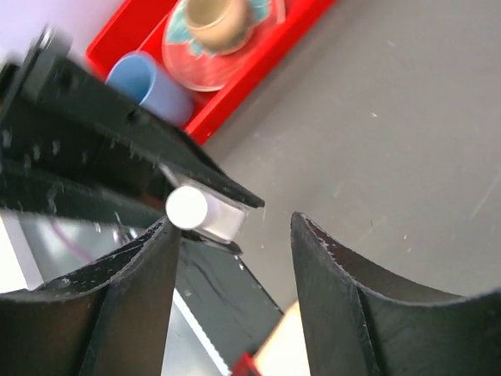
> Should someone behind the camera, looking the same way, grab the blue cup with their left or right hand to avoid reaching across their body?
Left.
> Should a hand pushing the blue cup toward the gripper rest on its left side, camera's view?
Yes.
